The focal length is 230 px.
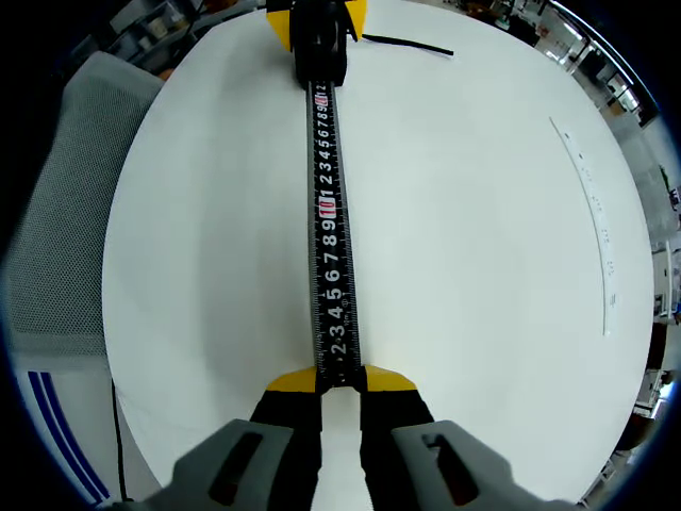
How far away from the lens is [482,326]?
0.415 ft

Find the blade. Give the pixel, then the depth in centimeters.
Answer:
[329,256], 12.3 centimeters

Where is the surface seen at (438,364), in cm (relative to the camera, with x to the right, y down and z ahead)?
(6.2, 6.5, 12.4)

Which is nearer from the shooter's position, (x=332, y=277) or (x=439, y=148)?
(x=332, y=277)

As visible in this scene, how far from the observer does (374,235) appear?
0.14m

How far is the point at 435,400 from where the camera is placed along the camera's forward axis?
120 millimetres

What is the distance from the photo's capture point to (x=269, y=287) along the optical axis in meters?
0.13

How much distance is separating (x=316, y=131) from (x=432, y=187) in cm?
9.0

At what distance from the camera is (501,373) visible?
120 millimetres

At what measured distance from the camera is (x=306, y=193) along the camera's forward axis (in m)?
0.14

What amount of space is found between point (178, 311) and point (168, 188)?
0.358 feet

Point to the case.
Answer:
[318,37]

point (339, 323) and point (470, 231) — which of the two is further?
point (470, 231)

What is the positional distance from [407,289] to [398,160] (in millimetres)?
90

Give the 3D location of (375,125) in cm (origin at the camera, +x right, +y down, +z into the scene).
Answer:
(2.5, -10.7, 15.0)

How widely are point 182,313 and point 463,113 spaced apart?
0.29 meters

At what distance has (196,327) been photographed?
5.17 inches

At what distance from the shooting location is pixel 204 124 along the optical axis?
0.16m
